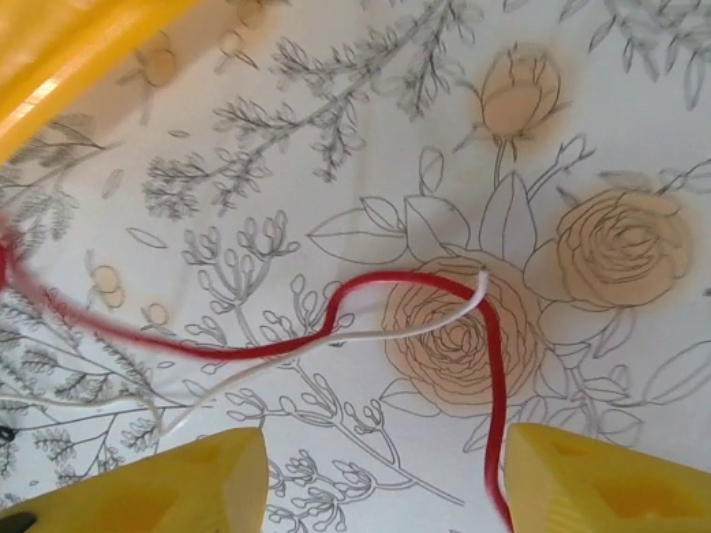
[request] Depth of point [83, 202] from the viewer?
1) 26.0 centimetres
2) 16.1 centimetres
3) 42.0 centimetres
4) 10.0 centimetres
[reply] 2
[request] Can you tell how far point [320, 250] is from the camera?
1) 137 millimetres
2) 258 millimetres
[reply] 1
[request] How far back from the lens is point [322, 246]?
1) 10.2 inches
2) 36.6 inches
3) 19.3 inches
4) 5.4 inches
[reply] 4
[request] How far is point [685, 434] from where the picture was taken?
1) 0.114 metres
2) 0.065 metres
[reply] 1
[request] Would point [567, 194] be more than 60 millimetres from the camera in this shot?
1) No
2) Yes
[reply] 2
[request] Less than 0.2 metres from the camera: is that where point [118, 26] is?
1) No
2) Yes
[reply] 2
